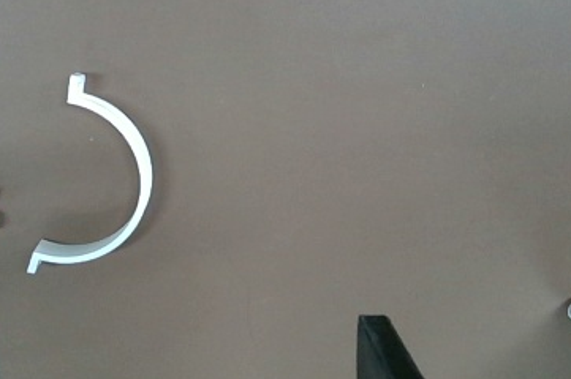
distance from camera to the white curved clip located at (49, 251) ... 575 millimetres
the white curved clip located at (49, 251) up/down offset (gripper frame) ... down: 115 millimetres
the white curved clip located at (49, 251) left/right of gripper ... left
